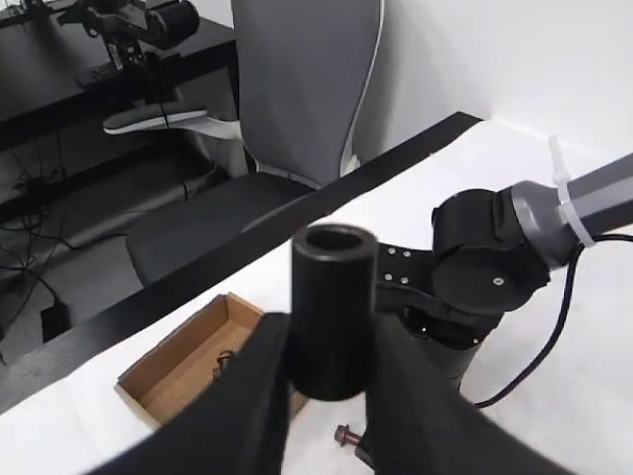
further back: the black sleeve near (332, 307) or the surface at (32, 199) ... The surface at (32, 199)
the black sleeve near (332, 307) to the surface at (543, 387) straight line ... 490 mm
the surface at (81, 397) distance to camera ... 569 mm
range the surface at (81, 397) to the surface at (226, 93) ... 1102 mm
